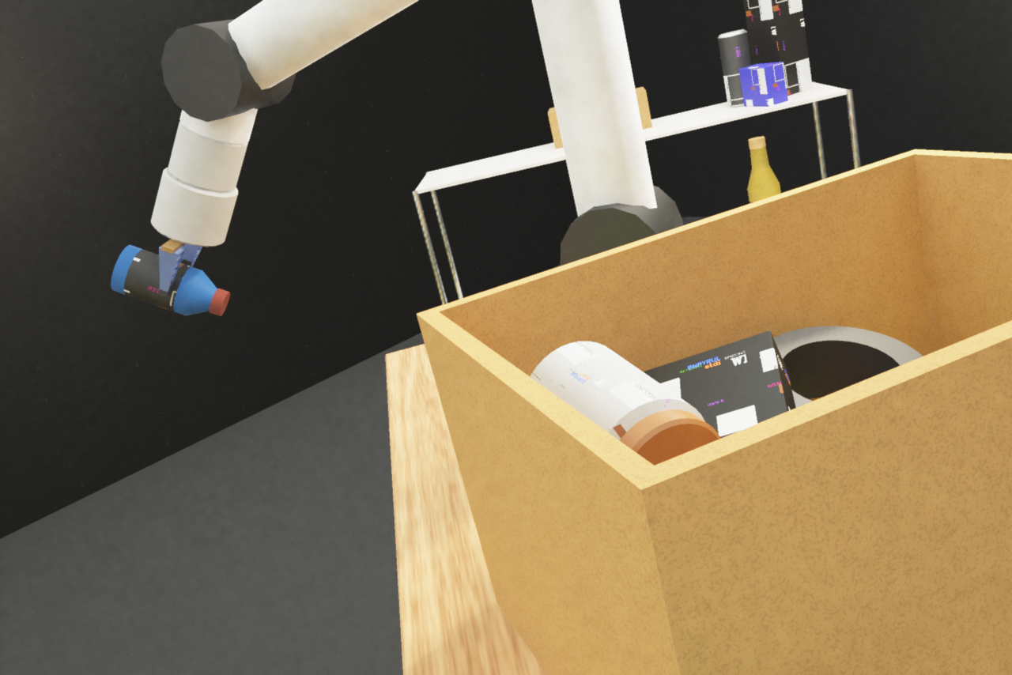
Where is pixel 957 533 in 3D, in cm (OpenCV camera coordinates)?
(18.1, 7.9, 36.7)

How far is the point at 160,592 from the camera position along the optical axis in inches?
92.56

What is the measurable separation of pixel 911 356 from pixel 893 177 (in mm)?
152

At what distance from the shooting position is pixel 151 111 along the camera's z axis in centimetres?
312.7

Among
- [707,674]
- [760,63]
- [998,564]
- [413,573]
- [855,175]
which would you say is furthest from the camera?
[760,63]

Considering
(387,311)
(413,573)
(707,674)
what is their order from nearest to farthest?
(707,674) < (413,573) < (387,311)

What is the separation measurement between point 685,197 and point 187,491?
2945 millimetres

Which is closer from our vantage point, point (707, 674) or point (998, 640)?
point (707, 674)

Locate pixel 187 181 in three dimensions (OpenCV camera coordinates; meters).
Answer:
(-0.340, -0.167, 0.982)

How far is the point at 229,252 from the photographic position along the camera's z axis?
3.357m

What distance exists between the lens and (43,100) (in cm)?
290.0

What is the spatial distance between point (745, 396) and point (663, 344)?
4.58 inches

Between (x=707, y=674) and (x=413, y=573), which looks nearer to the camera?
(x=707, y=674)

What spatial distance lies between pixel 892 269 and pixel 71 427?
9.630 feet

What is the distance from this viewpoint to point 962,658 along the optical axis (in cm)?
38.5

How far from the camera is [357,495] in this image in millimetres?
2615

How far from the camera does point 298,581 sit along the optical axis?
88.29 inches

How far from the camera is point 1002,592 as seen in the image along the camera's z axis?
38.4 centimetres

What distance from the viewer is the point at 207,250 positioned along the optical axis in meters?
3.301

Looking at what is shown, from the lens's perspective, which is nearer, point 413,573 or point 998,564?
point 998,564

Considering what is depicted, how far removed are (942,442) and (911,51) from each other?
12.553ft

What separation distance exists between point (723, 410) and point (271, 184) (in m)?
3.146

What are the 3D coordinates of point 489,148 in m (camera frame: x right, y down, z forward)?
(-0.073, -0.854, 4.143)
